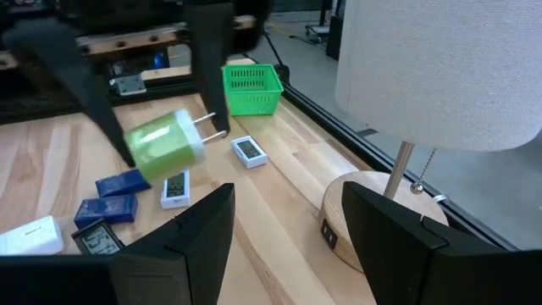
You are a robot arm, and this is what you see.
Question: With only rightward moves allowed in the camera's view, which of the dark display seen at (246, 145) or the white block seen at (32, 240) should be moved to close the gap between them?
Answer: the white block

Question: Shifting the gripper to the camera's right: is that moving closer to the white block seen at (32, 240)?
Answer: no

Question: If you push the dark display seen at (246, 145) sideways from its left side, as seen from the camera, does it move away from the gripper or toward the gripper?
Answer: toward the gripper

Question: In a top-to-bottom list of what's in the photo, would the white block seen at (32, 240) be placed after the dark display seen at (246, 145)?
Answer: yes

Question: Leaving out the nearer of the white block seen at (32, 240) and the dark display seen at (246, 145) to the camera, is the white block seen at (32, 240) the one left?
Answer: no

